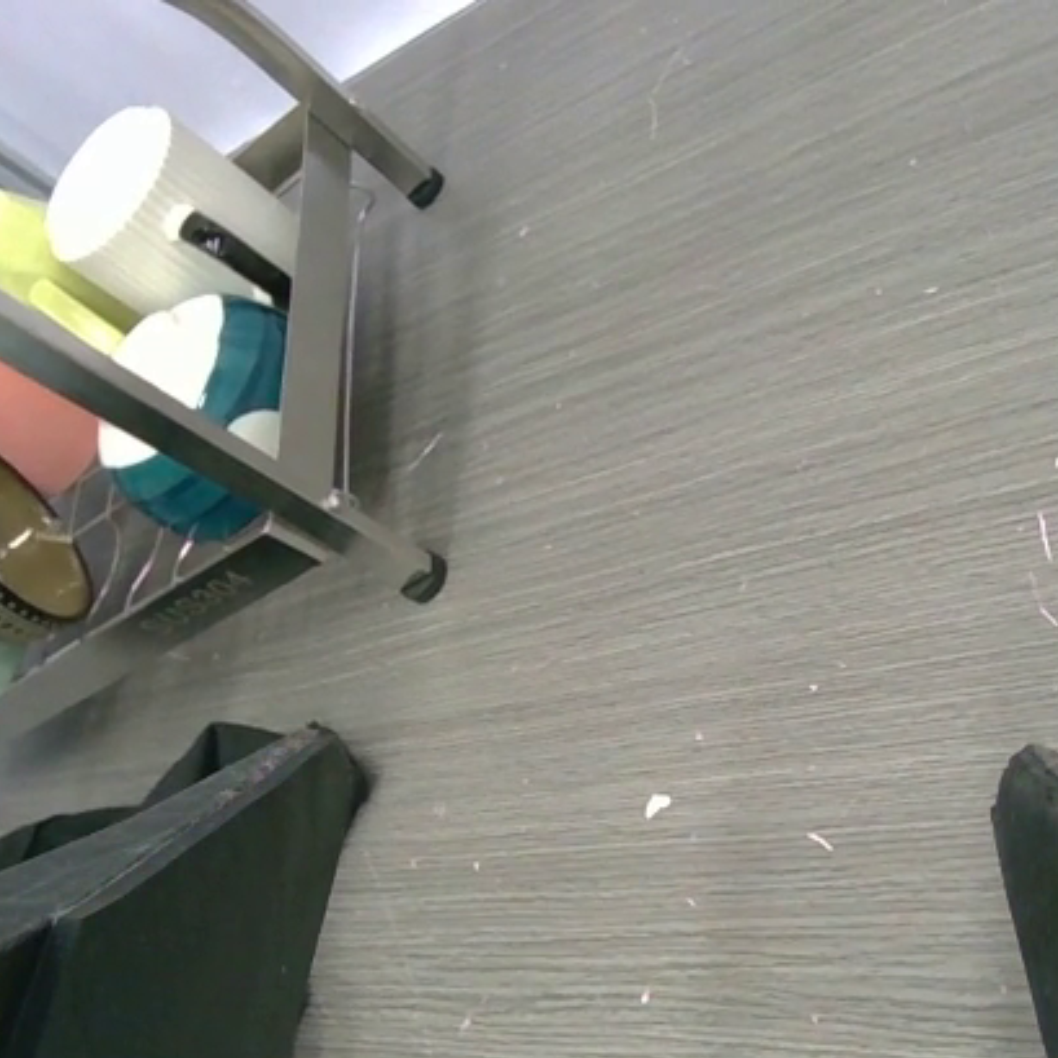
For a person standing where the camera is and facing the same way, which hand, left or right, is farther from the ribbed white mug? right
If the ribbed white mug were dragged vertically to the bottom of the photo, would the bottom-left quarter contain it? yes
